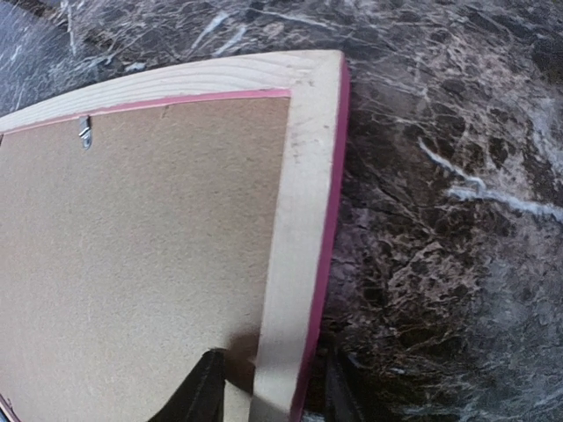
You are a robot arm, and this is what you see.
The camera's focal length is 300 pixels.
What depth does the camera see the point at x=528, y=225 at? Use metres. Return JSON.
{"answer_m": 0.074}
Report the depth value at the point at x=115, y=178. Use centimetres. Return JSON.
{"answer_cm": 13.1}
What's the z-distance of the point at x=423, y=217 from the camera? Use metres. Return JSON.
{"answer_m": 0.088}
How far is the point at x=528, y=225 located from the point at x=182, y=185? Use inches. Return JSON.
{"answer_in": 5.0}
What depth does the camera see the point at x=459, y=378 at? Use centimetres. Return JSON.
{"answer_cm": 7.9}
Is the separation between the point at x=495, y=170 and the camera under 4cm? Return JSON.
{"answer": false}
